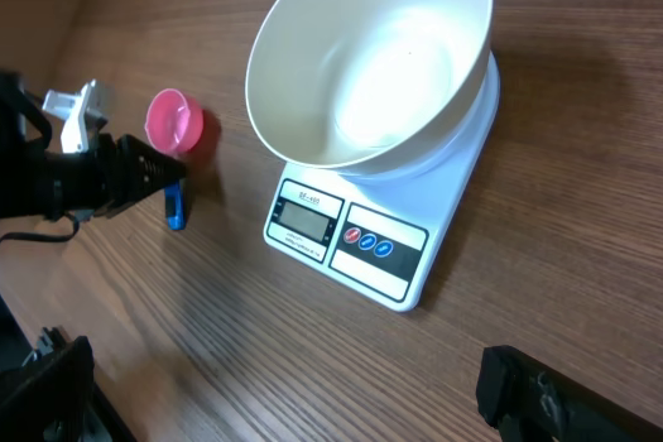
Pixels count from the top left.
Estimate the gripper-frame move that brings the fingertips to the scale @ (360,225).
Right by 0.051 m / down by 0.067 m / forward by 0.210 m

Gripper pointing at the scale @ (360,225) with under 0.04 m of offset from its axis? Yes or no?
No

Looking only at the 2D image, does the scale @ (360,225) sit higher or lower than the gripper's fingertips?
Higher

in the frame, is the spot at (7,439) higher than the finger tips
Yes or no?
No

